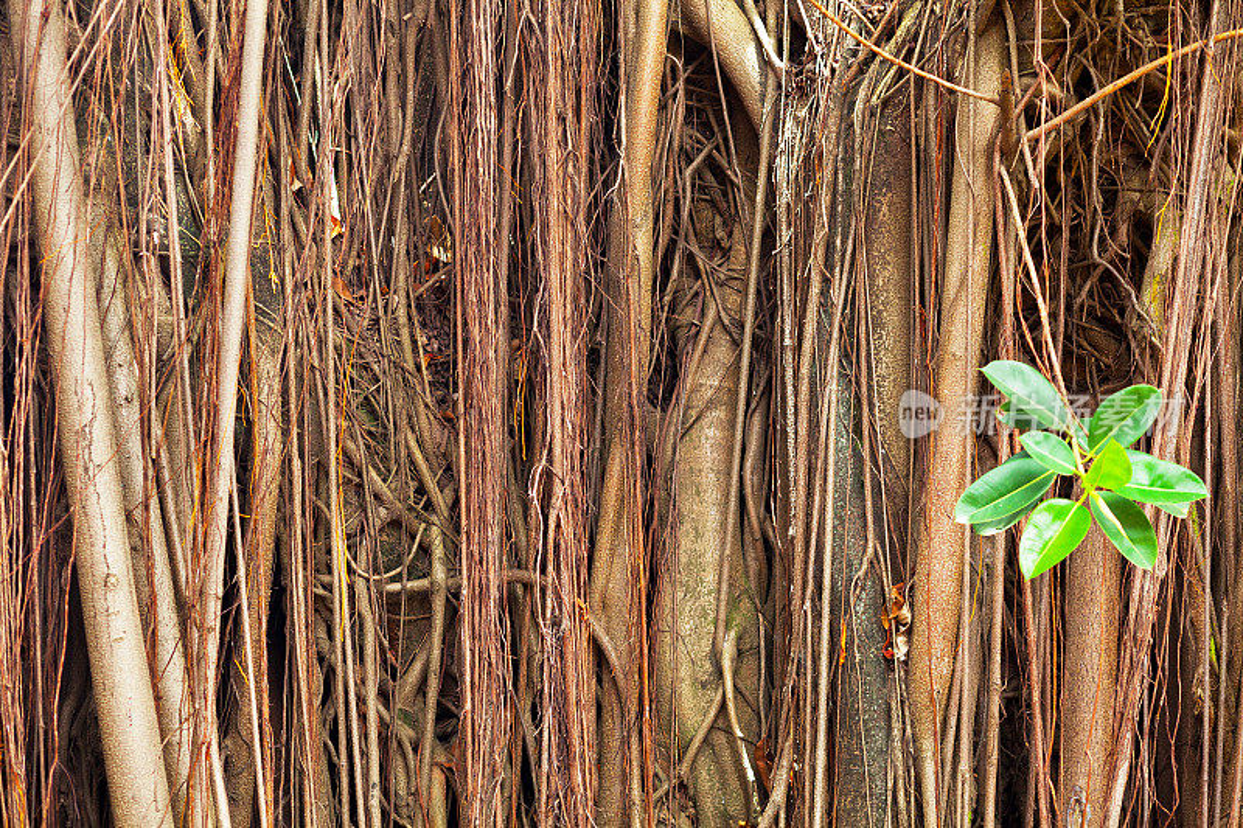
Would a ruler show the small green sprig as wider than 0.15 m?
Yes
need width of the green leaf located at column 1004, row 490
0.06 m
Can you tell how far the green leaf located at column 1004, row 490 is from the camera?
1.25 m
